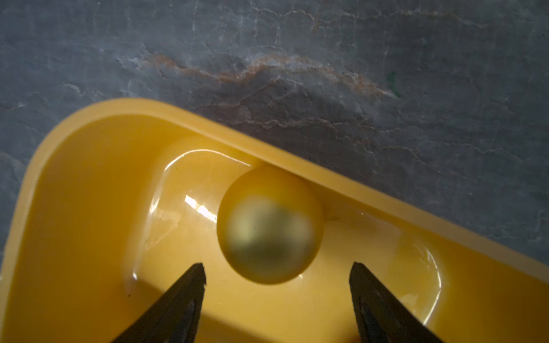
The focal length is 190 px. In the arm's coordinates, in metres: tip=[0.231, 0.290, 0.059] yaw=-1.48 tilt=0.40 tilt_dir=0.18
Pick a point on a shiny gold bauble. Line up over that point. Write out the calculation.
Shiny gold bauble: pixel (269, 216)
Where the gripper would land: (277, 276)
Offset right in the image ≈ -0.003 m
Offset up in the image ≈ 0.030 m
Image right, in the arm's axes = (cos(yaw), sin(yaw)) = (cos(-1.48), sin(-1.48)) = (0.091, -0.996)
Image up, in the arm's axes = (-sin(yaw), cos(yaw)) = (0.996, 0.091)
Move = offset right × image right + offset up × image up = -0.003 × (0.091, -0.996) + 0.030 × (0.996, 0.091) = (0.030, 0.006) m
Target = tip + move = (0.231, 0.290) + (0.030, 0.006) = (0.261, 0.296) m
Distance to move = √(0.030² + 0.006²) = 0.031 m
Lined up before the move (within 0.02 m)? 0.031 ≥ 0.02, so no
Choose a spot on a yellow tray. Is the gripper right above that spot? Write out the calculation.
Yellow tray: pixel (132, 172)
Where the gripper would land: (277, 276)
Offset right in the image ≈ -0.088 m
Offset up in the image ≈ 0.045 m
Image right, in the arm's axes = (cos(yaw), sin(yaw)) = (cos(-1.48), sin(-1.48)) = (0.091, -0.996)
Image up, in the arm's axes = (-sin(yaw), cos(yaw)) = (0.996, 0.091)
Move = offset right × image right + offset up × image up = -0.088 × (0.091, -0.996) + 0.045 × (0.996, 0.091) = (0.037, 0.092) m
Target = tip + move = (0.231, 0.290) + (0.037, 0.092) = (0.268, 0.382) m
Distance to move = √(0.037² + 0.092²) = 0.099 m
Lined up (within 0.02 m)? 0.099 ≥ 0.02, so no
